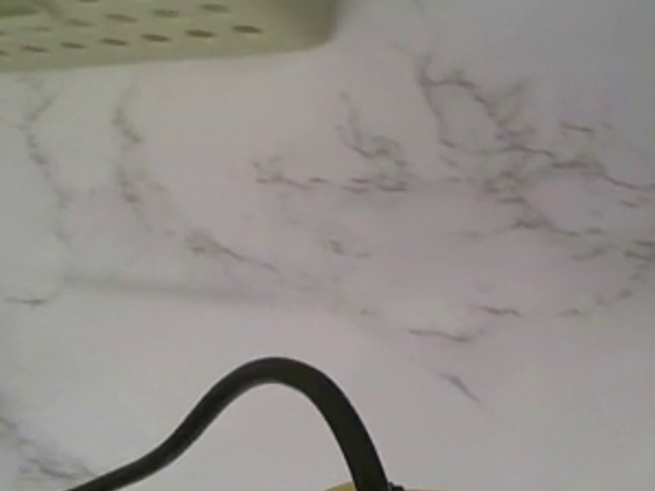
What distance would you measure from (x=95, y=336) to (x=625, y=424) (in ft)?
0.509

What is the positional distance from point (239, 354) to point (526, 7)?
0.404 feet

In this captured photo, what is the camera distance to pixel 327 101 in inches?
9.70

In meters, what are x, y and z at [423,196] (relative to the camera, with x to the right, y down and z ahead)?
(0.026, -0.013, 0.229)

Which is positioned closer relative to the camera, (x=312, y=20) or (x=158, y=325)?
(x=312, y=20)

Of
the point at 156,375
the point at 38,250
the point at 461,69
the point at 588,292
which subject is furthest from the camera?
the point at 38,250

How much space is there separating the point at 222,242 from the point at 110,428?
63 mm

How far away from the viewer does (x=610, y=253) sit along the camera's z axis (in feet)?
0.679

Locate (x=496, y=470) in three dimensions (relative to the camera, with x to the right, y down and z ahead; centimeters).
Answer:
(4.1, 5.4, 21.1)

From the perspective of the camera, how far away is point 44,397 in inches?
10.66

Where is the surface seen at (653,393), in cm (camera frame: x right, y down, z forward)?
(7.6, 3.4, 19.8)

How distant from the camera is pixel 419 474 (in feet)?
0.716

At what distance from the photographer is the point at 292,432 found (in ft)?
0.769

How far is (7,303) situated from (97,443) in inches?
2.26

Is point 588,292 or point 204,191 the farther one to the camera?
point 204,191

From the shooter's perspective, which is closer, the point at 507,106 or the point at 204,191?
the point at 507,106

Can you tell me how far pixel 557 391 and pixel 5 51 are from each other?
0.192 meters

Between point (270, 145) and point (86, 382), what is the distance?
0.295 feet

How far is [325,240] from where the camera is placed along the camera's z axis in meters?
0.239

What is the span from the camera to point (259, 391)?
241mm

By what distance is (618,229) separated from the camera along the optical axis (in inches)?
8.15

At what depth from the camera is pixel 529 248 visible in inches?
8.49

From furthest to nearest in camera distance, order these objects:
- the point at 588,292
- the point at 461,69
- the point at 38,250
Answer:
the point at 38,250
the point at 461,69
the point at 588,292
